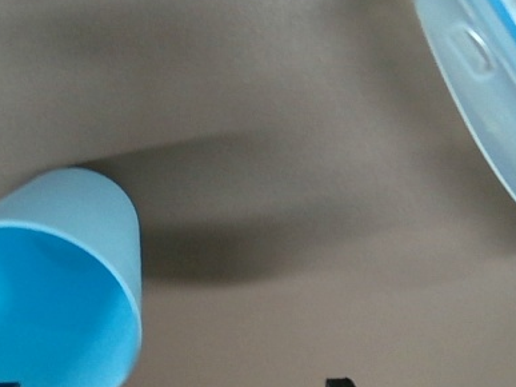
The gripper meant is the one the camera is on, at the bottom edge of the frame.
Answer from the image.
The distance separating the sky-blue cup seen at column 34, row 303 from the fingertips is 9 centimeters.
